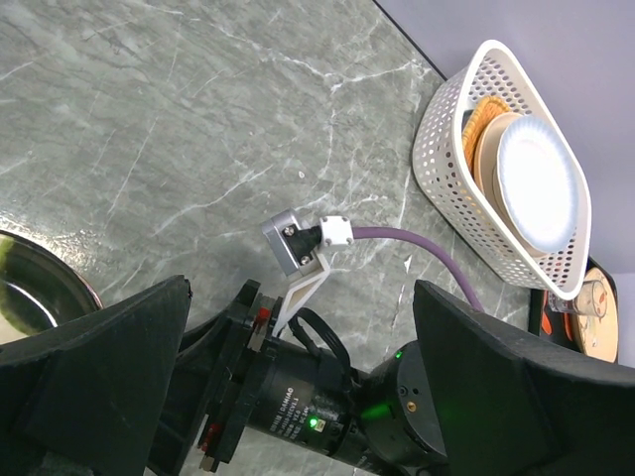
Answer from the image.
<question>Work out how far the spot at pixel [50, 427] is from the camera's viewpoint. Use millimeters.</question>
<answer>73 millimeters</answer>
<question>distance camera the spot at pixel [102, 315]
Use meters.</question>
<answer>0.102 meters</answer>
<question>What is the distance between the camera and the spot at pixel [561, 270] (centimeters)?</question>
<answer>58.7 centimeters</answer>
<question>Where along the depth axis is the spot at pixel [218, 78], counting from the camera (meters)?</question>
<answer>0.350 meters</answer>
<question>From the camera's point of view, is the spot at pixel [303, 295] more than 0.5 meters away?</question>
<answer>No</answer>
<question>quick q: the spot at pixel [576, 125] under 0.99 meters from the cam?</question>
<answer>Yes</answer>
